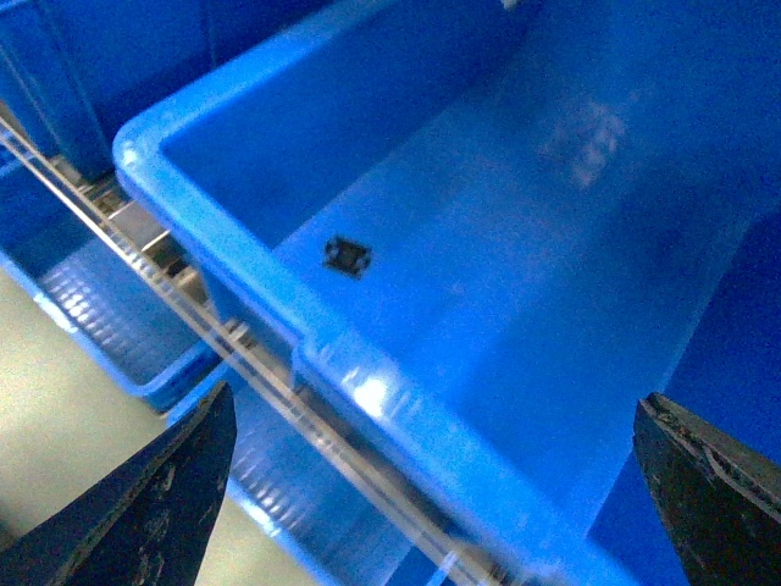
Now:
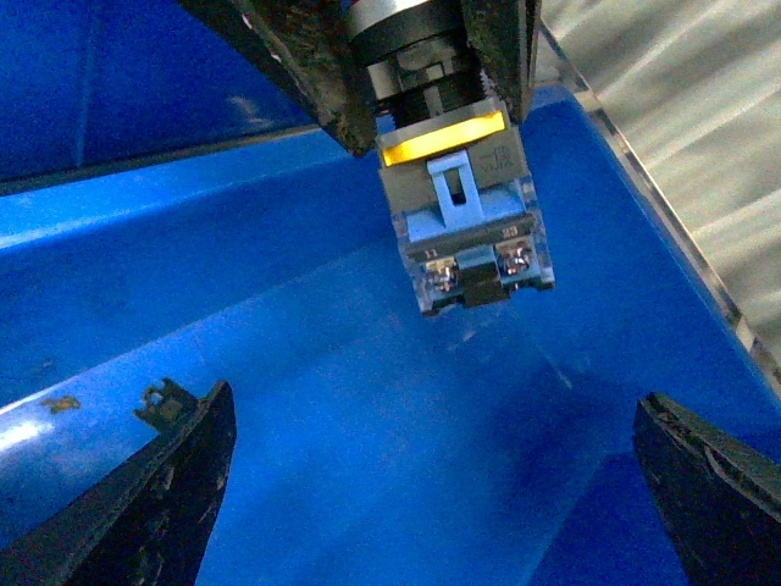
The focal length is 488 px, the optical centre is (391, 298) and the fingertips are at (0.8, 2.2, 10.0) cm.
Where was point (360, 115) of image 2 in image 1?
out of view
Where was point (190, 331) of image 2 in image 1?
[341, 199]
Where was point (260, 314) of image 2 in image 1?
[391, 175]
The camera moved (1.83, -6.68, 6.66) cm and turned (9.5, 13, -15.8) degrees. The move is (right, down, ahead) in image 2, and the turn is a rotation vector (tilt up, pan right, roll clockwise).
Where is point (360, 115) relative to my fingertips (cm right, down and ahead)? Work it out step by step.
In image 1: out of view, so can't triangulate
Estimated depth ≈ 11.1 cm
Right of the camera = (x - centre x) · depth / focal length = (360 - 391) · 11.1 / 488 = -0.7 cm
Down from the camera = (y - centre y) · depth / focal length = (115 - 298) · 11.1 / 488 = -4.2 cm
Offset = (right, down, depth) - fingertips = (-0.7, -4.2, 11.1) - (0.8, 2.2, 10.0) = (-1.5, -6.4, 1.1) cm
If I closed now, would that point be between the fingertips? no
